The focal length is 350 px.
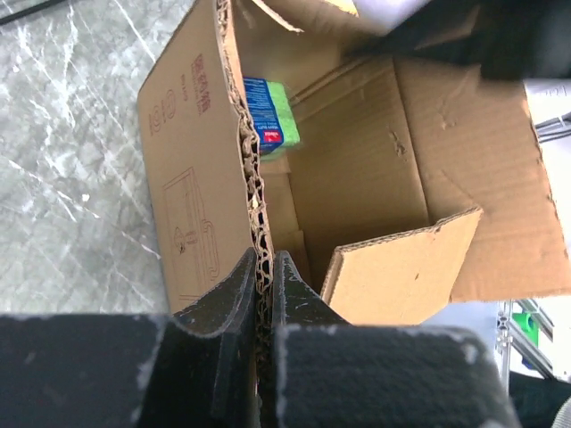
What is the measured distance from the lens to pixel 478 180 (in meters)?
0.29

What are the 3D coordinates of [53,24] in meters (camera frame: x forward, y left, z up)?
(0.320, 0.214, 0.178)

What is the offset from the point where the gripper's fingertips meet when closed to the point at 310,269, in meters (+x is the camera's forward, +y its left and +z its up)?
(0.289, -0.038, -0.049)

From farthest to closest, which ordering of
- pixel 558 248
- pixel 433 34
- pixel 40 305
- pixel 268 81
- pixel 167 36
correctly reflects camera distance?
1. pixel 167 36
2. pixel 268 81
3. pixel 40 305
4. pixel 558 248
5. pixel 433 34

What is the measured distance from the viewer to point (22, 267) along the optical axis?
0.28 m

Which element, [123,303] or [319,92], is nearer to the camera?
[123,303]

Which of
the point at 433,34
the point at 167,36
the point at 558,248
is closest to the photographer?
the point at 433,34

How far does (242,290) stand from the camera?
9.7 cm

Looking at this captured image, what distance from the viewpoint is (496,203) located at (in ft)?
0.92

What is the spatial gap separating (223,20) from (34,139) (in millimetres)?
220

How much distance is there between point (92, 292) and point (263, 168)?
0.719 ft

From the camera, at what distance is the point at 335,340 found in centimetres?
3.3

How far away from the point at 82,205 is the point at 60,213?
0.02 metres

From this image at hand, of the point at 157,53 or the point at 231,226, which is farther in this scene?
the point at 157,53

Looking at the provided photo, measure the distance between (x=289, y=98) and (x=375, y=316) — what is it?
0.865ft

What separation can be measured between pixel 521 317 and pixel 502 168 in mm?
764

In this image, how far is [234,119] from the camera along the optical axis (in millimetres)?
167

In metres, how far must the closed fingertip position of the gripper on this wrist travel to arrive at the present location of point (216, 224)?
0.06

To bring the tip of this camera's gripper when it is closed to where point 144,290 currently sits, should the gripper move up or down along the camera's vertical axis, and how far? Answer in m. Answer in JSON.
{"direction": "down", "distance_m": 0.052}

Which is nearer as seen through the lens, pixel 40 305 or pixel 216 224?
pixel 216 224

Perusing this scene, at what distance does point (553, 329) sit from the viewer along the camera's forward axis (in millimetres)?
956

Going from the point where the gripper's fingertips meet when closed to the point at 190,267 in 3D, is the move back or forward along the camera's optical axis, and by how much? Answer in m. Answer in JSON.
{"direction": "forward", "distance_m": 0.097}

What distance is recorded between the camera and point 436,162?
31.3 centimetres

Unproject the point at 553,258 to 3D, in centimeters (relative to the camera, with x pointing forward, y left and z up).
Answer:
(24.9, -19.4, -3.0)

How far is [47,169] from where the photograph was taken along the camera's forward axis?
0.30 metres

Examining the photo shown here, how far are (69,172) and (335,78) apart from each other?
0.890 feet

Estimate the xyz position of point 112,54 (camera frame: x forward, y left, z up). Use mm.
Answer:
(349, 173, 163)
